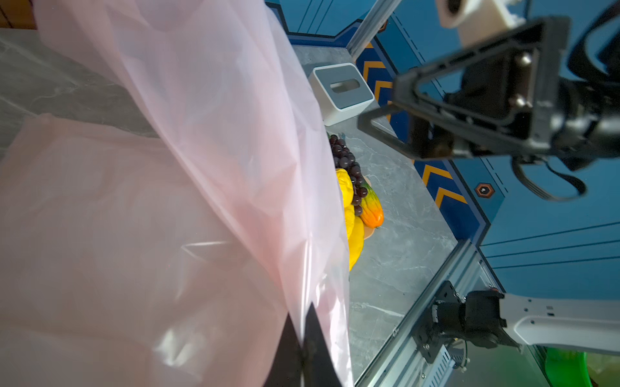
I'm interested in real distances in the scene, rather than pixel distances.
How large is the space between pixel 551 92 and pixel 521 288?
80.7cm

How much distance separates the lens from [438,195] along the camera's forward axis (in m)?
0.741

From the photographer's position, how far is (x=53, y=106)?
31.2 cm

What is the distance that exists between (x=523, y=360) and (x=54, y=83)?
119.9cm

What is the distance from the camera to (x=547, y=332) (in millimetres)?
337

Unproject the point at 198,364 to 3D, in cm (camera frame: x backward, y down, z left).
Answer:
(-27.8, 20.9, 13.3)

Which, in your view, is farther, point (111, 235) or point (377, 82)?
point (377, 82)

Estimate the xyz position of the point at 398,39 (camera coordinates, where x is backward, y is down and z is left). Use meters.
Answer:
(-0.694, -0.452, -0.309)

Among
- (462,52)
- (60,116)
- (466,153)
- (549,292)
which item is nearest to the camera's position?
(462,52)

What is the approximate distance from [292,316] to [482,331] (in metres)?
0.514

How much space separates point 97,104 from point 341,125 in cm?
50.3

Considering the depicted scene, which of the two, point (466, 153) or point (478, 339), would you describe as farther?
point (478, 339)

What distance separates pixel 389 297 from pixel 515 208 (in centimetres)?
45.5

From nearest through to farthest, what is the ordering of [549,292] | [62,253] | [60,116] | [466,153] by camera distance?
[466,153] < [62,253] < [60,116] < [549,292]

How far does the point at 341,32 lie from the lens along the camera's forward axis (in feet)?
2.369

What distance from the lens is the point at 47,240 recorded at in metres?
0.260

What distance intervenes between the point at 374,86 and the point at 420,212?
455 mm

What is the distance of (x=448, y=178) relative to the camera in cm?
70.2

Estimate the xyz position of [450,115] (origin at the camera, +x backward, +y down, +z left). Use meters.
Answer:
(-0.132, -0.043, -0.090)

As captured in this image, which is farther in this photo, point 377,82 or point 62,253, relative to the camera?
point 377,82

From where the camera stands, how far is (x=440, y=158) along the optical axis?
0.203m

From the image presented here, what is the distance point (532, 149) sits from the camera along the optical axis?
0.396 ft

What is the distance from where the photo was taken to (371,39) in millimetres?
756
